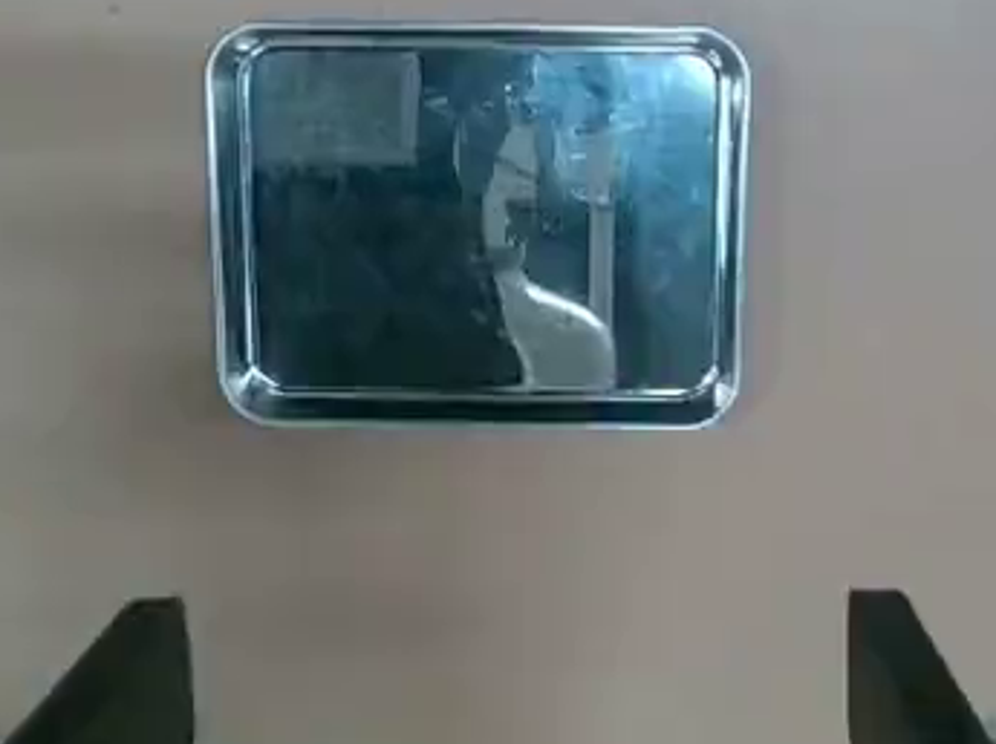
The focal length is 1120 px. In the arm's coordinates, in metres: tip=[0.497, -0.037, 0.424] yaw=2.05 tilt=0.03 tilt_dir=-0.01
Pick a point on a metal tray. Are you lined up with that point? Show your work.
Metal tray: pixel (480, 220)
Going straight down, the gripper lands at: (588, 199)
Offset right in the picture: about -0.055 m
Offset up in the picture: about -0.010 m
Picture right, in the arm's axes = (cos(yaw), sin(yaw)) = (cos(2.05), sin(2.05)) = (-0.461, 0.887)
Picture up, in the arm's axes = (-sin(yaw), cos(yaw)) = (-0.887, -0.461)
Move = offset right * picture right + offset up * picture up = -0.055 * (-0.461, 0.887) + (-0.010) * (-0.887, -0.461) = (0.034, -0.044) m
New position = tip + move = (0.497, -0.037) + (0.034, -0.044) = (0.531, -0.081) m
Distance to move = sqrt(0.034^2 + (-0.044)^2) = 0.056 m
Lined up (within 0.02 m)? 0.056 >= 0.02, so no
